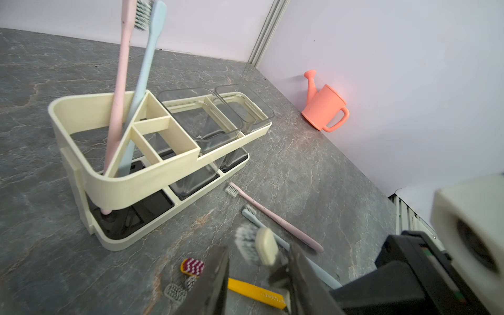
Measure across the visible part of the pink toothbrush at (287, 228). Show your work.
Physical size ≈ 18.1 cm
Edges: (228, 186), (321, 252)
Size in the image = √((321 − 228)² + (252 − 186)²) = 114 px
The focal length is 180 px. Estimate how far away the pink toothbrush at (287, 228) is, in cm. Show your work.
Depth = focal length × physical size / size in the image = 180 × 18.1 / 114 = 28.6 cm
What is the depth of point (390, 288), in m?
0.091
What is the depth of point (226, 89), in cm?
48.0
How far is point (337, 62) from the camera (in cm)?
60.3
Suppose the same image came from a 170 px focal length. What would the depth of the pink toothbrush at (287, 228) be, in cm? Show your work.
Depth = focal length × physical size / size in the image = 170 × 18.1 / 114 = 27.0 cm
